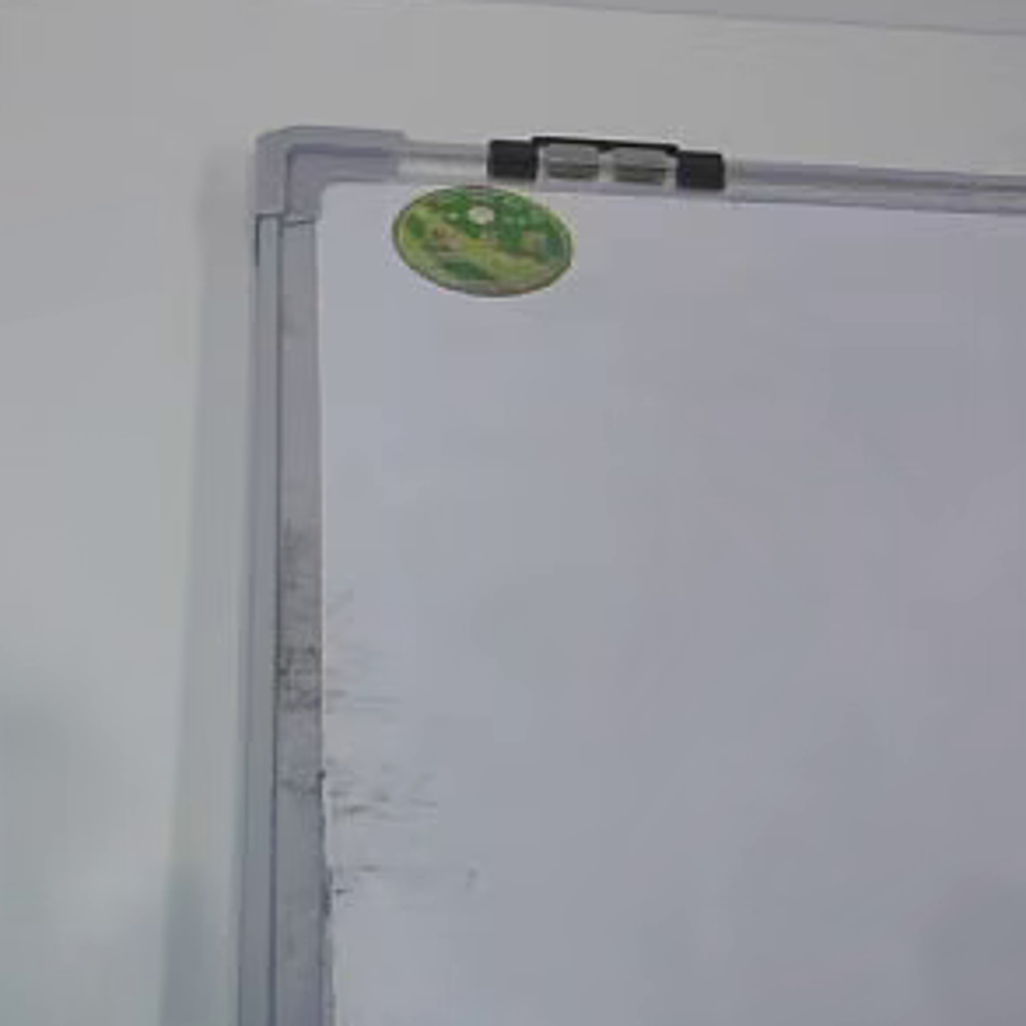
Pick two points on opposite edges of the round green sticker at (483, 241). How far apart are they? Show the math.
Physical size ≈ 5.1 cm
Endpoints: (393, 241), (569, 241)
Apparent size = 569 − 393 = 176 px
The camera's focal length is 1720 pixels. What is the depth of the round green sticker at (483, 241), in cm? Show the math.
Distance = focal length × physical size / apparent size = 1720 × 5.1 / 176 = 49.8 cm
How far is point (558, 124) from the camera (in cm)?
53.5
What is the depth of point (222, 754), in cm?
37.3
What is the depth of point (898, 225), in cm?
51.7
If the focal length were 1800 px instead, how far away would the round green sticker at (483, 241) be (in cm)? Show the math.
Distance = focal length × physical size / apparent size = 1800 × 5.1 / 176 = 52.2 cm
